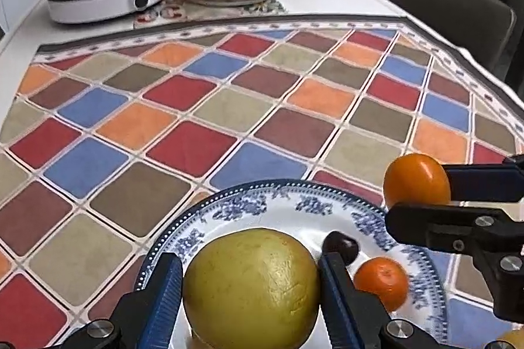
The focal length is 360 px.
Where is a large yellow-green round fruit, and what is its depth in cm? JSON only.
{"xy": [251, 290], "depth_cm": 9.7}
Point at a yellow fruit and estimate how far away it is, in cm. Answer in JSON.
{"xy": [521, 338], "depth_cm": 16.4}
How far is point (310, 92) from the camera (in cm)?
42.4
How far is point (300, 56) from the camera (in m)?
0.49
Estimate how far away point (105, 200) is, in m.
0.29
